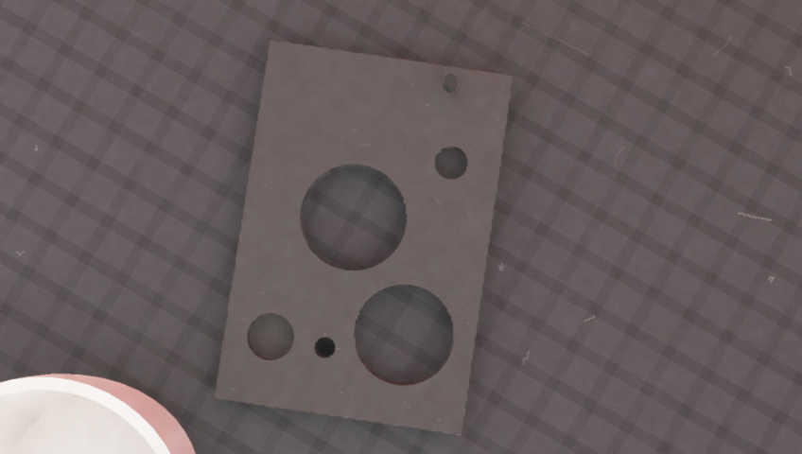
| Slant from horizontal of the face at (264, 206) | 0 deg |
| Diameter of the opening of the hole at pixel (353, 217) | 5 centimetres |
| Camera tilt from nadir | 3 deg |
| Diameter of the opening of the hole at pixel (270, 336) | 2 centimetres |
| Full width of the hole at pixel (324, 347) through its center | 1 centimetre |
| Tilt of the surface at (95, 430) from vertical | 90 deg |
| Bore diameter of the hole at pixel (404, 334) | 4 centimetres |
